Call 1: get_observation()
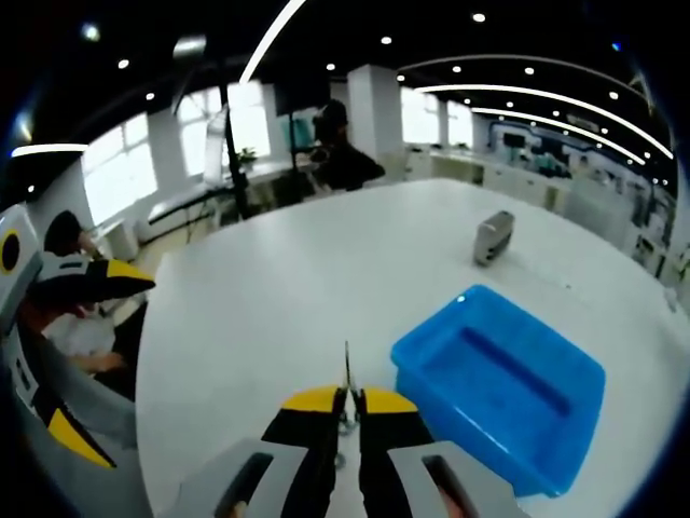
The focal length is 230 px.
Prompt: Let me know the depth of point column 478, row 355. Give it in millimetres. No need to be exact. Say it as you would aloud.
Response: one hundred eighty-eight millimetres

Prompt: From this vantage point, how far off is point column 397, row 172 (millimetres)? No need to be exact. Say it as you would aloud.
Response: three thousand five hundred five millimetres

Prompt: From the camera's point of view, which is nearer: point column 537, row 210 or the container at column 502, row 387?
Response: the container at column 502, row 387

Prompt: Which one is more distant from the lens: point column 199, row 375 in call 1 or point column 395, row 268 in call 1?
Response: point column 395, row 268 in call 1

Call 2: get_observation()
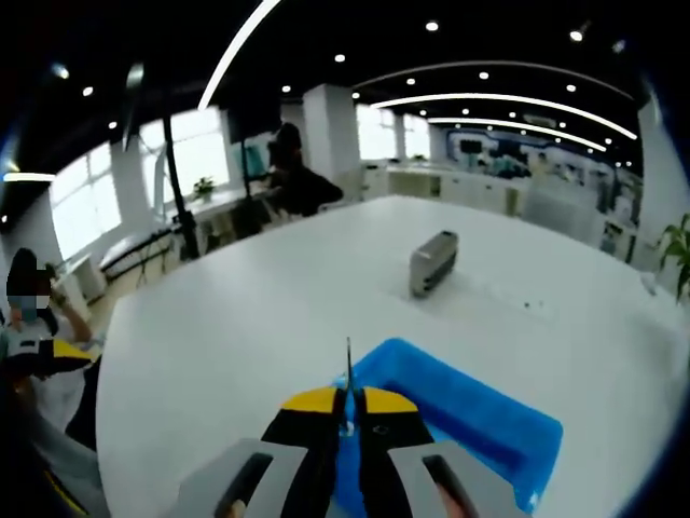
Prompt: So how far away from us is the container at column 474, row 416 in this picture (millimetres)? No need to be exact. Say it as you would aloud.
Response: one hundred thirty-eight millimetres

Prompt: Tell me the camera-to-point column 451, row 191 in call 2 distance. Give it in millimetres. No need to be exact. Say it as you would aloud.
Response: two thousand two hundred three millimetres

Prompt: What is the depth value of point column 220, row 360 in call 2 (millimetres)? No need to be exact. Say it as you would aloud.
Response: two hundred thirty-six millimetres

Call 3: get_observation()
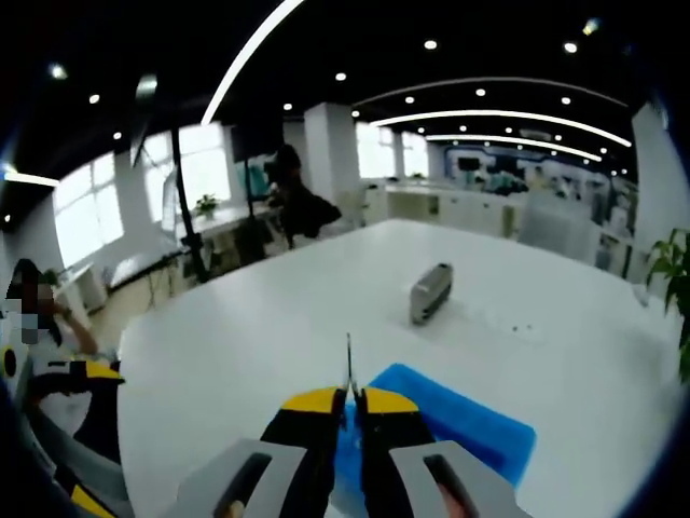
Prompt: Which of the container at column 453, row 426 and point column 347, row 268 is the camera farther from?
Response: point column 347, row 268

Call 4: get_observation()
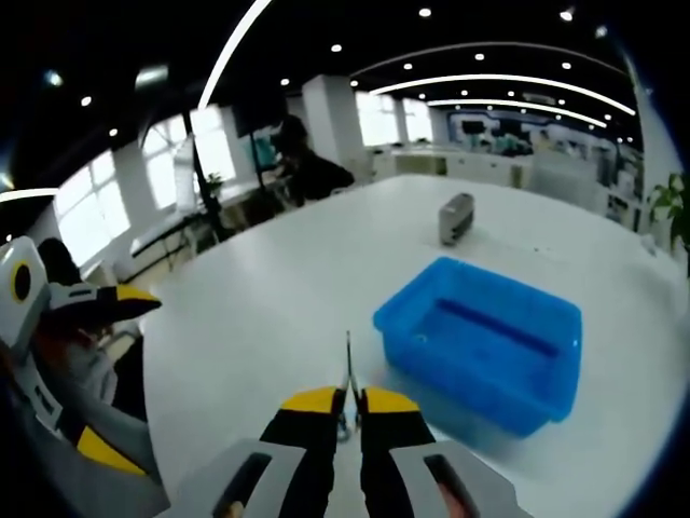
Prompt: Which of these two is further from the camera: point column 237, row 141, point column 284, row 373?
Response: point column 237, row 141

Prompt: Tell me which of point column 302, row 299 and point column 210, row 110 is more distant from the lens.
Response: point column 210, row 110

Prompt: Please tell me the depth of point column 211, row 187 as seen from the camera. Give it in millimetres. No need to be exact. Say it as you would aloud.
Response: two thousand three hundred forty-nine millimetres

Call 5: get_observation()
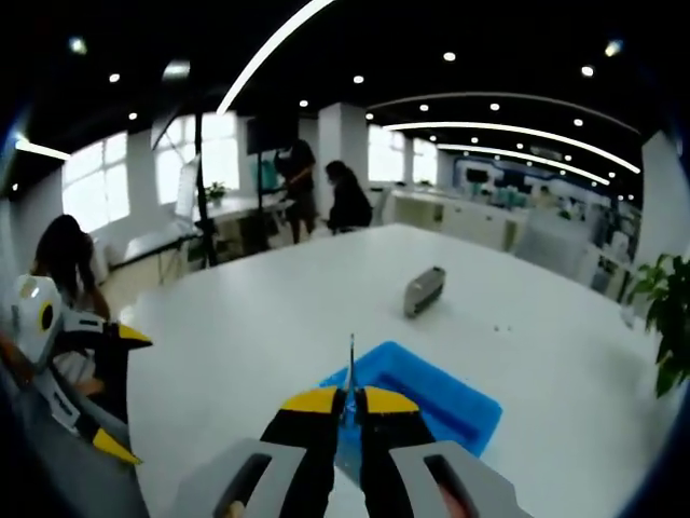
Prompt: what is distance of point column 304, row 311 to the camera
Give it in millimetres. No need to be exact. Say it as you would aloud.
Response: four hundred thirty-four millimetres

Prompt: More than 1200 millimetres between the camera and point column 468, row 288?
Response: no

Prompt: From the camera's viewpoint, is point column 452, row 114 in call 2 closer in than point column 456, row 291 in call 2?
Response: no

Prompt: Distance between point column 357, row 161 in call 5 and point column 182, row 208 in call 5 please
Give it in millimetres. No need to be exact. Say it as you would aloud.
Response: three thousand five hundred thirty-nine millimetres

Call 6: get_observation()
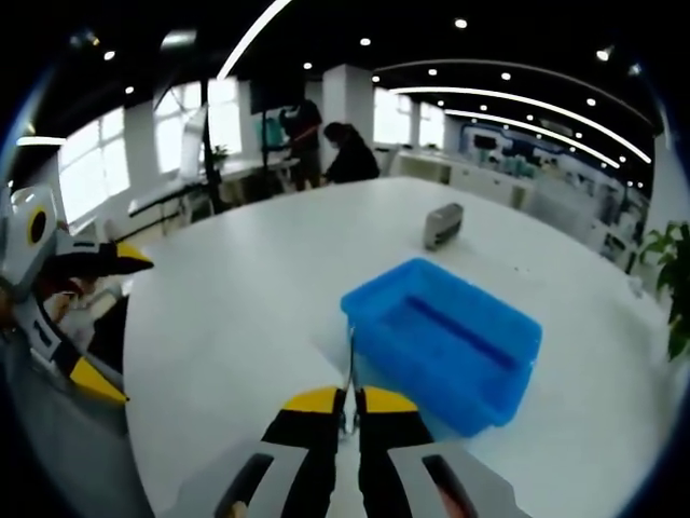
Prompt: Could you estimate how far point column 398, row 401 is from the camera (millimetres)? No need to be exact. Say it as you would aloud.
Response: eighty-six millimetres

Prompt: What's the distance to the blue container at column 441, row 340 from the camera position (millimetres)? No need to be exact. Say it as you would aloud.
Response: two hundred twenty-two millimetres

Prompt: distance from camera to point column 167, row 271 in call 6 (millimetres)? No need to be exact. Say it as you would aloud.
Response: three hundred thirty-four millimetres

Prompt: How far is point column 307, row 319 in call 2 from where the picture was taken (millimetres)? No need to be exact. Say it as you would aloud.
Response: three hundred millimetres

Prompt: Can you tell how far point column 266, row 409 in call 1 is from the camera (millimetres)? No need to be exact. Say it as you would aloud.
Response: one hundred sixty-three millimetres

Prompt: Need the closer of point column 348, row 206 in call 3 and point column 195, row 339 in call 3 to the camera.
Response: point column 195, row 339 in call 3

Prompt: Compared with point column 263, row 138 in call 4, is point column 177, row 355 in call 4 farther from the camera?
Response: no

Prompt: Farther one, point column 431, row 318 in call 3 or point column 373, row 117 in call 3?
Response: point column 373, row 117 in call 3

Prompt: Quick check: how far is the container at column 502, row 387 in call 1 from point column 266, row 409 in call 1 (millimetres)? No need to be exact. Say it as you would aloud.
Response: two hundred eleven millimetres

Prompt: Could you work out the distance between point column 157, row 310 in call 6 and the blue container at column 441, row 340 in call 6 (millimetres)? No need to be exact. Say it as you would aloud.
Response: three hundred eighty-one millimetres

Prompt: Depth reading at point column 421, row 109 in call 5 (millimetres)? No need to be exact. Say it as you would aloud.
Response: three thousand four hundred thirty-seven millimetres

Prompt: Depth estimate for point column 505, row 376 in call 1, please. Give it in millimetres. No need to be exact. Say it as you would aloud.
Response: one hundred sixty-two millimetres

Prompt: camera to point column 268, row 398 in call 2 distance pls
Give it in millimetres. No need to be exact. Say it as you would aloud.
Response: one hundred ninety-four millimetres

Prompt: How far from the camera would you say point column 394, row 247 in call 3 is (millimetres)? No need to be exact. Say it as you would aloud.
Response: seven hundred ten millimetres

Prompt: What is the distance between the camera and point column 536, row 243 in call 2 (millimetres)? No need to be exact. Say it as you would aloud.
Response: four hundred seventy millimetres

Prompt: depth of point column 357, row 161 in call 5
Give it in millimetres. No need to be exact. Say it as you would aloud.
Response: three thousand six hundred twenty-five millimetres

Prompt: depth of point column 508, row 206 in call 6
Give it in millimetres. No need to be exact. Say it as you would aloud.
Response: one thousand eight hundred sixty-five millimetres

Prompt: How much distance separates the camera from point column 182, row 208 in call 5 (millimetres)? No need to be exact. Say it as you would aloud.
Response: six hundred thirty millimetres

